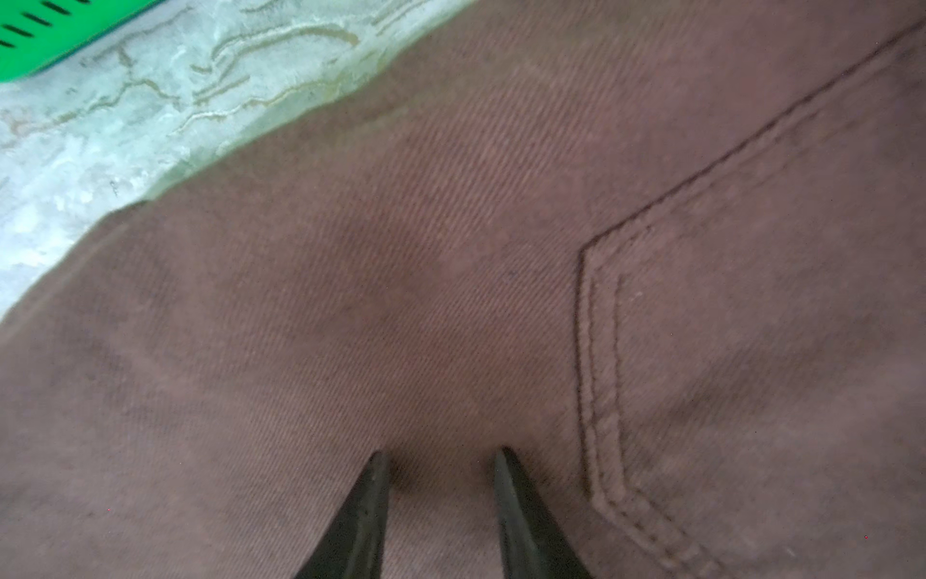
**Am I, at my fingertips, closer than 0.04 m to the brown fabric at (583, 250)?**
nope

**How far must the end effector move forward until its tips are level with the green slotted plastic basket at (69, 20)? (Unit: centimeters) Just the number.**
6.2

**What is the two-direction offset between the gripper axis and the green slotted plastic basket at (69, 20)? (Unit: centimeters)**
left 11.2 / up 11.1

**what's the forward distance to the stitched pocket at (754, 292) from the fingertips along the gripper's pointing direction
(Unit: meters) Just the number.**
0.010

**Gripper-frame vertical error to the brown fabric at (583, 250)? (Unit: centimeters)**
up 5.5

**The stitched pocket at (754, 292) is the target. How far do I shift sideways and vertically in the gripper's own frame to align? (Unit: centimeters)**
right 8.1 / up 4.9

